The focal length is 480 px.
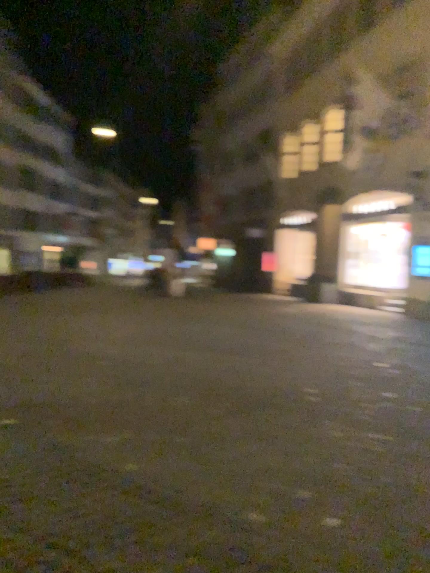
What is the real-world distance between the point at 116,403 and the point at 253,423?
1384 millimetres

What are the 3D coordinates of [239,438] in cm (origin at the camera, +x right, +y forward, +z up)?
(21, 397, -130)

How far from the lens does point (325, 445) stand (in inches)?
152

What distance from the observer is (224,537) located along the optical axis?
2.62m

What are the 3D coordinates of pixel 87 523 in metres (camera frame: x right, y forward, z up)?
(-0.71, 2.72, -1.37)

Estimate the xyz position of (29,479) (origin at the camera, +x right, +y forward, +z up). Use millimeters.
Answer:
(-1244, 3258, -1337)

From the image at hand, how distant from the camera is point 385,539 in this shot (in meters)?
2.64

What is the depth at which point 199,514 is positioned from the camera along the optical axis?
2.83 metres

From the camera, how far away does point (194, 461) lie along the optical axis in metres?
3.54

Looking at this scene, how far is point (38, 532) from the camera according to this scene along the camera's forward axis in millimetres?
2639

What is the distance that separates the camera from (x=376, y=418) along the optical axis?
4488 millimetres

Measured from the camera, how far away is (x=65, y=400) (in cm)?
480

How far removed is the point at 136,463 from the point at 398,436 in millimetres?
2184

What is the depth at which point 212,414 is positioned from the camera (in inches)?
179
